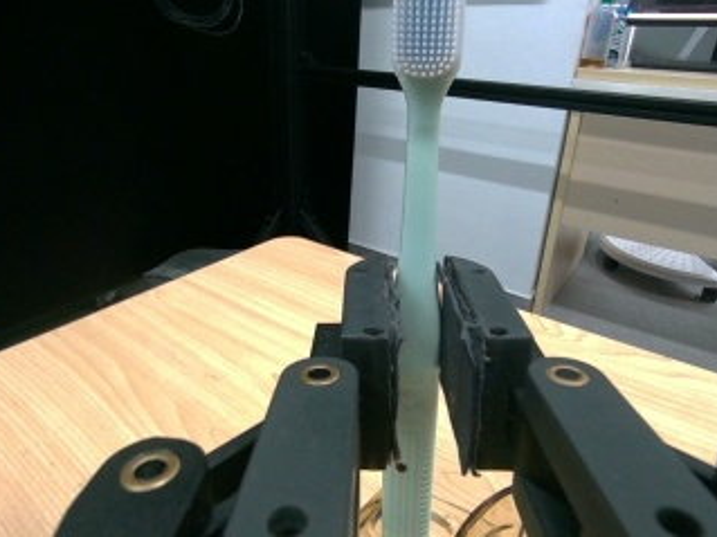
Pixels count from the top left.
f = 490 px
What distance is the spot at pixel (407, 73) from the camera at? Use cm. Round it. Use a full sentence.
The spot at pixel (407, 73) lies at roughly 10 centimeters from the camera.

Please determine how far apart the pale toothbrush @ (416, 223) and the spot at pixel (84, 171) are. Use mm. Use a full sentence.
The distance of the pale toothbrush @ (416, 223) from the spot at pixel (84, 171) is about 1368 millimeters.

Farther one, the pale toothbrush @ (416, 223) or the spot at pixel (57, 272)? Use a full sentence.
Given the pale toothbrush @ (416, 223) and the spot at pixel (57, 272), the farther one from the lens is the spot at pixel (57, 272).

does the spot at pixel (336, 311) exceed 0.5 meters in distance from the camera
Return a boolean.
False

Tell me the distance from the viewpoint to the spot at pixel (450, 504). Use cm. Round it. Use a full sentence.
Along the camera's viewing axis, the spot at pixel (450, 504) is 23 centimeters out.

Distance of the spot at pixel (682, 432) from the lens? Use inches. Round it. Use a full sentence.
Along the camera's viewing axis, the spot at pixel (682, 432) is 11 inches out.

